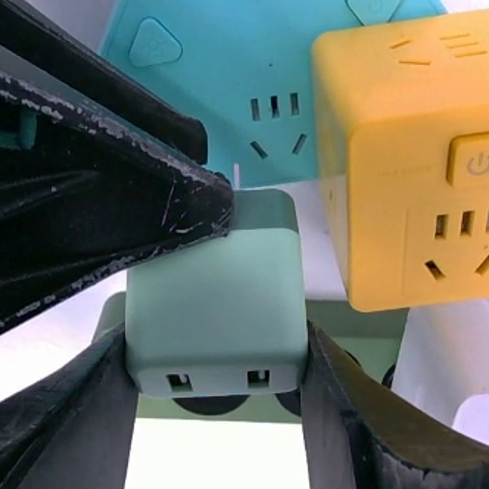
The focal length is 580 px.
Prompt: Hey, is the teal power strip located at x=226, y=2 within 120 millimeters of your fingertips right now?
Response: yes

Prompt: Follow the gripper's pointing line: does it get within 50 millimeters of the yellow cube socket block located at x=461, y=131?
Response: no

Prompt: The yellow cube socket block located at x=461, y=131: still ahead of the fingertips after they advance 50 millimeters in the direction they face?
Response: no

